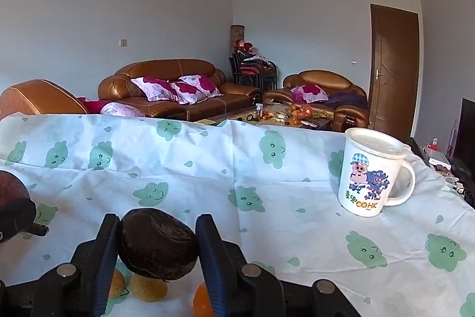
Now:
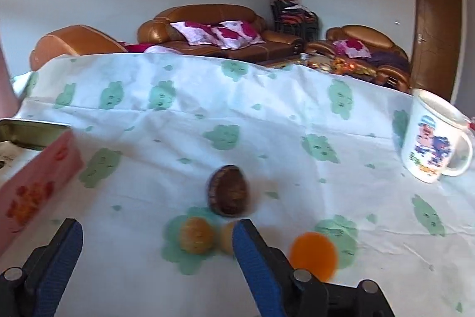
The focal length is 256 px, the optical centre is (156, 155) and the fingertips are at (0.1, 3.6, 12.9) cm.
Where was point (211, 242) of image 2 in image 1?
[123, 289]
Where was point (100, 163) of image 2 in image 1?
[38, 217]
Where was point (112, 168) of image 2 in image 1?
[47, 222]
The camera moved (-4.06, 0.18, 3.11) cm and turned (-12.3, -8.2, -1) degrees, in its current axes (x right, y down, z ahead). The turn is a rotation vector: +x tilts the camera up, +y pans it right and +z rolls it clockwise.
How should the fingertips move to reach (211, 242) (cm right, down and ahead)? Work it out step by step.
Same point in image 1: (123, 289)
Lens distortion: too large to triangulate
Depth by eye ≈ 16.9 cm
Right of the camera ≈ 3.9 cm
Down from the camera ≈ 6.1 cm
From the fingertips = (right, down, depth) − fingertips = (3.9, 6.1, 16.9) − (0.1, 3.6, 12.9) = (3.8, 2.5, 4.0) cm
Is that point where the fingertips would close? no
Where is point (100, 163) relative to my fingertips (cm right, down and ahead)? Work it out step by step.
Same point in image 1: (38, 217)
Lens distortion: too large to triangulate
Depth by eye ≈ 27.8 cm
Right of the camera = (x − centre x) × depth ÷ focal length = (100 − 156) × 27.8 ÷ 256 = -6.1 cm
Down from the camera = (y − centre y) × depth ÷ focal length = (163 − 155) × 27.8 ÷ 256 = 0.9 cm
From the fingertips = (right, down, depth) − fingertips = (-6.1, 0.9, 27.8) − (0.1, 3.6, 12.9) = (-6.2, -2.7, 14.9) cm
Is that point where the fingertips would close? no
